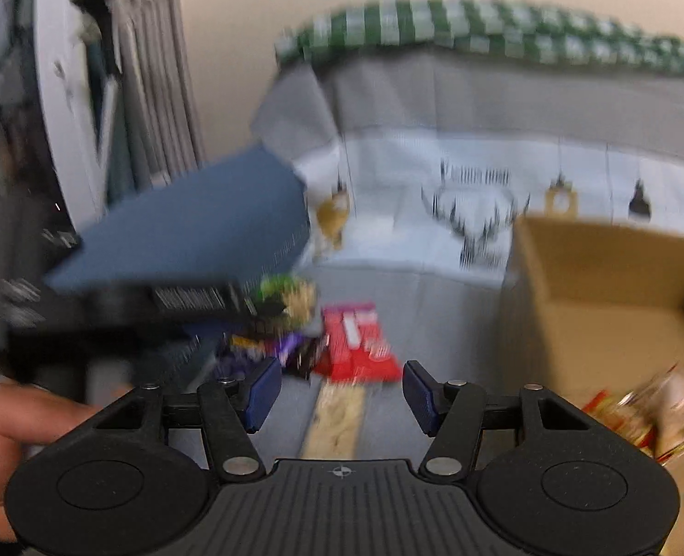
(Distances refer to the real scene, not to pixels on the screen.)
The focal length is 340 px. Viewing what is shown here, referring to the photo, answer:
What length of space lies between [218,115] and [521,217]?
85.9cm

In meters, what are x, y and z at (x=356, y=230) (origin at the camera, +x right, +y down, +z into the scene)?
(0.025, -0.079, 0.570)

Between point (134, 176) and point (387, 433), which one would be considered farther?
point (134, 176)

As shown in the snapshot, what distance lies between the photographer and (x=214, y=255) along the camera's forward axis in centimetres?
35.0

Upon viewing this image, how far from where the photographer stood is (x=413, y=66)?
50.7cm

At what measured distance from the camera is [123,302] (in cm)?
13.7

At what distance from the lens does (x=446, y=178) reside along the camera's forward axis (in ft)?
1.773

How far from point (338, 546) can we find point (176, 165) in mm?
969

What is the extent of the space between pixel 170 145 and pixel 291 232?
55.3 cm

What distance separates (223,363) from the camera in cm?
34.0

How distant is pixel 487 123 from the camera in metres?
0.501

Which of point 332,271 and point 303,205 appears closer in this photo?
point 332,271

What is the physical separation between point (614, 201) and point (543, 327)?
473 mm

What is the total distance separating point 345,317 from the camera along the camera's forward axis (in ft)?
1.215

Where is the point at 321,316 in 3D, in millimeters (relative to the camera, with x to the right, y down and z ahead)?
(-24, 44, 393)

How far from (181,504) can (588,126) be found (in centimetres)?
66.4

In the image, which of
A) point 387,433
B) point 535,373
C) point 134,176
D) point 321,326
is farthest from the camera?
point 134,176

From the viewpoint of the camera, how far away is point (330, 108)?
55.9 centimetres

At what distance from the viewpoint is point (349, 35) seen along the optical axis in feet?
1.633

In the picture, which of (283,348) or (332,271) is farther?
(332,271)

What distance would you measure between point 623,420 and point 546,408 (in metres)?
0.207

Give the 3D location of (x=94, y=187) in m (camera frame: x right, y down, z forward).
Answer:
(-0.733, -0.274, 0.801)

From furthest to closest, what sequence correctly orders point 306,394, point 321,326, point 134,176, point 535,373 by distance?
point 134,176 → point 321,326 → point 306,394 → point 535,373
